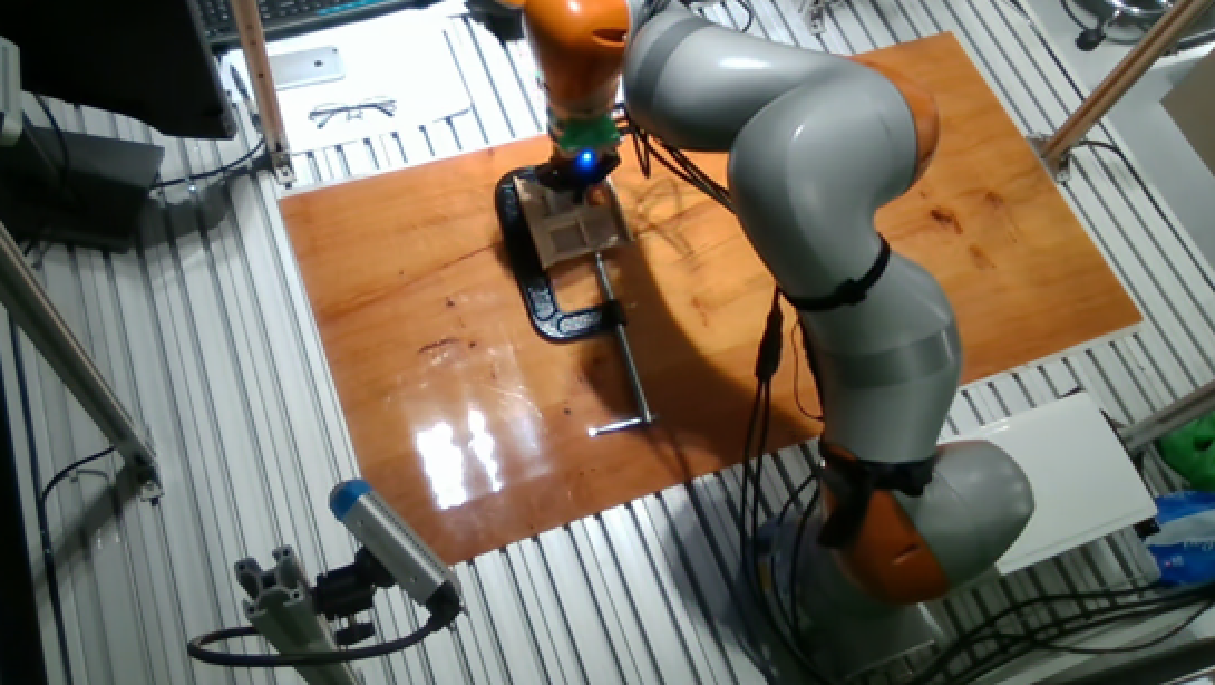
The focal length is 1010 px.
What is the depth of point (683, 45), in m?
1.022
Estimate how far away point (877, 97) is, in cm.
89.7
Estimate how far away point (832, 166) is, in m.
0.869
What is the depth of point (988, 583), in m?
0.972
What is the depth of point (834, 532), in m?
0.978
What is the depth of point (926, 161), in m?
0.928
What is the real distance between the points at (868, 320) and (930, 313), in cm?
5.9
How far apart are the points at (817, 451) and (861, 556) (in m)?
0.110
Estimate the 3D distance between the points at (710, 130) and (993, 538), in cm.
48.1
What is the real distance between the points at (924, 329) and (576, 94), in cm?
52.2
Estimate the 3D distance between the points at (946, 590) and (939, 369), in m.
0.212
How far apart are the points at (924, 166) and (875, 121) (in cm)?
8.1
